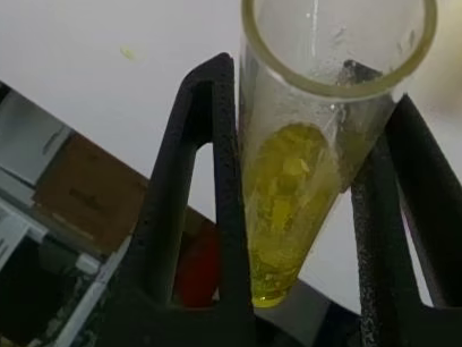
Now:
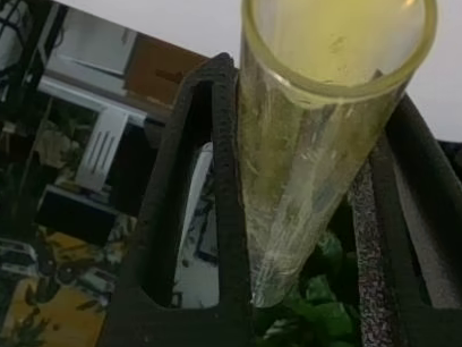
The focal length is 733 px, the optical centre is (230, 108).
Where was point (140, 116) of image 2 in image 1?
[41, 231]
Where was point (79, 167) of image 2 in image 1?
out of view
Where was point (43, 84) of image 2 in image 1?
out of view
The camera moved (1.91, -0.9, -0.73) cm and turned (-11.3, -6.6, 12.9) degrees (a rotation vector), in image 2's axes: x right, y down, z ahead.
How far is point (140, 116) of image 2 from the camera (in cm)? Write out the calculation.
Match in image 1: (41, 231)
Lens distortion: small
With the camera's turn undone = (41, 231) rotated by (11.3, 6.6, -12.9) degrees = (146, 113)
Disparity in x = 146 - 140 = 6 px, too small to triangulate
Depth ~ 286.1 cm
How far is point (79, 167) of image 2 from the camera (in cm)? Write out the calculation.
Match in image 1: out of view, so can't triangulate
Depth ~ 286.7 cm
